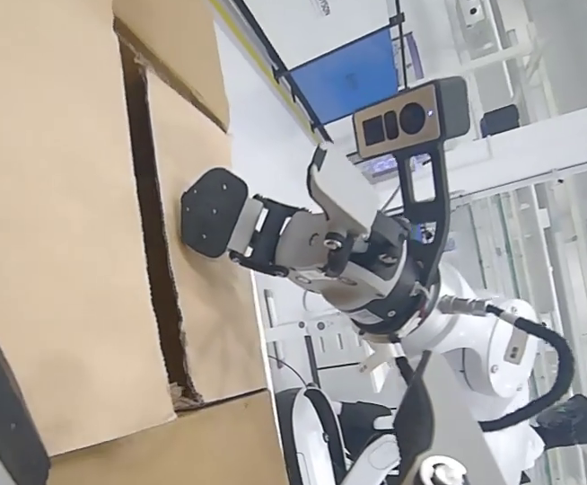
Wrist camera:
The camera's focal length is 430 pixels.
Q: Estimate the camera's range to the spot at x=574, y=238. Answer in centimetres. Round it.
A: About 595 centimetres
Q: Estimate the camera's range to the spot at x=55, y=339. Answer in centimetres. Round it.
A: About 14 centimetres
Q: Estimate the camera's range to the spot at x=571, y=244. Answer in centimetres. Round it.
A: About 595 centimetres
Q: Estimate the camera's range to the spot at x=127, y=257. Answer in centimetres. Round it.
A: About 20 centimetres
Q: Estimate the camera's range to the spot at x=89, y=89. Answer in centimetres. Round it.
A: About 21 centimetres
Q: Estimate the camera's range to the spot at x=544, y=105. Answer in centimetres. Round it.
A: About 552 centimetres
